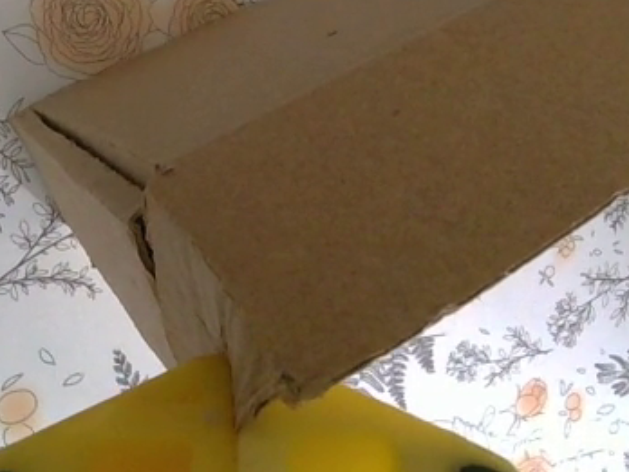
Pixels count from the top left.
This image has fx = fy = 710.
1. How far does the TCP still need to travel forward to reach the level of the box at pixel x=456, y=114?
1.1cm
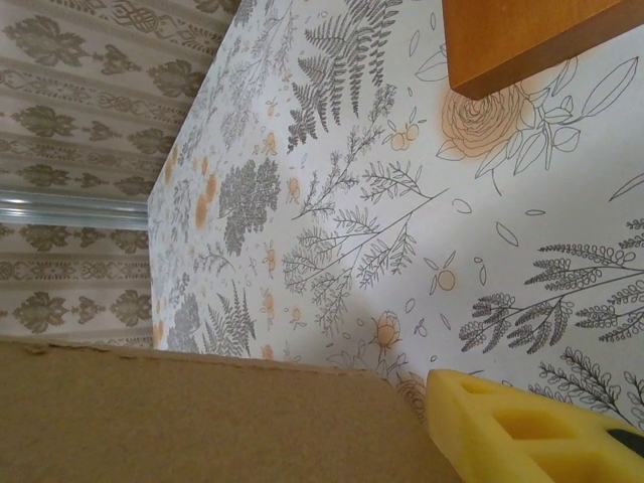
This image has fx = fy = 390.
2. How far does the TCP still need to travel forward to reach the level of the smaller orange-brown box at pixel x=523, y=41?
8.2cm
